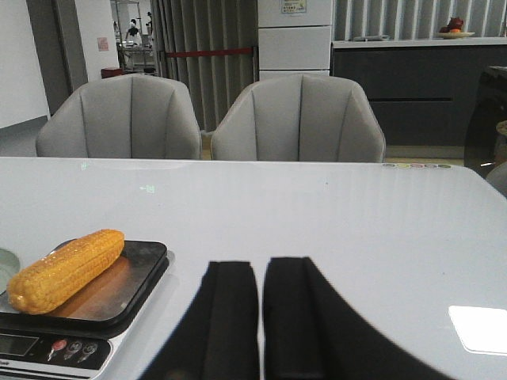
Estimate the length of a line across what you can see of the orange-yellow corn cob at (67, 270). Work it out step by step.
Physical size ~ 4.5 cm
Edges: (56, 251), (78, 289)
Size in the image = sqrt((78 - 56)**2 + (289 - 251)**2) = 44 px
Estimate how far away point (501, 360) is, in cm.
34.0
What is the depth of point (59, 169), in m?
0.891
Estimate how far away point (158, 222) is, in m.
0.618
